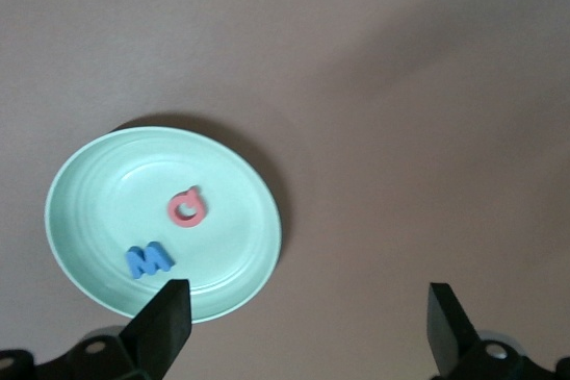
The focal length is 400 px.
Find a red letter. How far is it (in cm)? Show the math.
Position in the image: (186, 206)
Opposite edges: (179, 193), (194, 226)
Size in pixels = sqrt((194 - 179)**2 + (226 - 193)**2) = 36 px
True size ~ 3.4 cm
Distance from the camera = focal length * true size / size in pixels = 400 * 3.4 / 36 = 37.8 cm
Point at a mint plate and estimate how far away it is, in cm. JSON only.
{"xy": [104, 197], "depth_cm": 35.8}
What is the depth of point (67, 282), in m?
0.39
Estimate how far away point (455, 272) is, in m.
0.42
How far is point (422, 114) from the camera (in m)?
0.36
